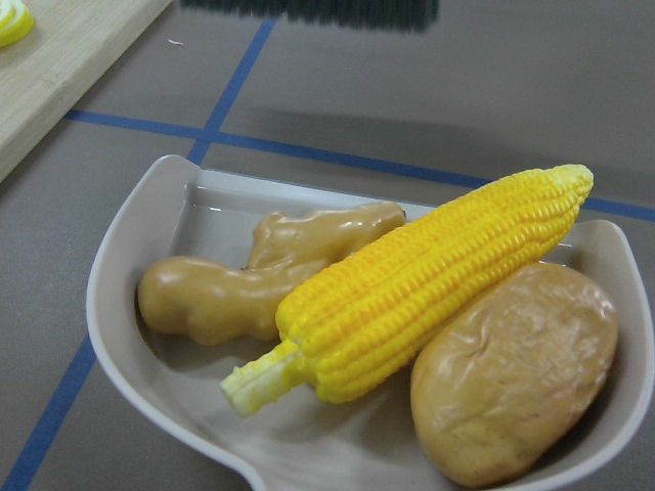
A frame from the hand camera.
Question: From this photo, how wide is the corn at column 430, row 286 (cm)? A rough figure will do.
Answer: 4 centimetres.

